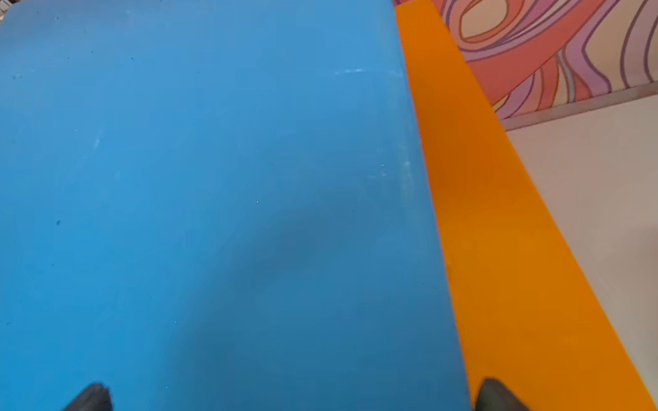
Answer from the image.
The distance of the orange box seen at (582, 385) from the blue lid seen at (172, 328) is about 0.17 m.
In this image, the depth of the blue lid seen at (172, 328) is roughly 0.12 m.
Along the camera's viewing axis, the orange box seen at (582, 385) is 0.19 m out.
The estimated distance from the spot at (119, 322) to the spot at (160, 217) is 0.03 m.
Along the optical axis, the spot at (611, 160) is offset behind the spot at (119, 322) by 0.47 m.
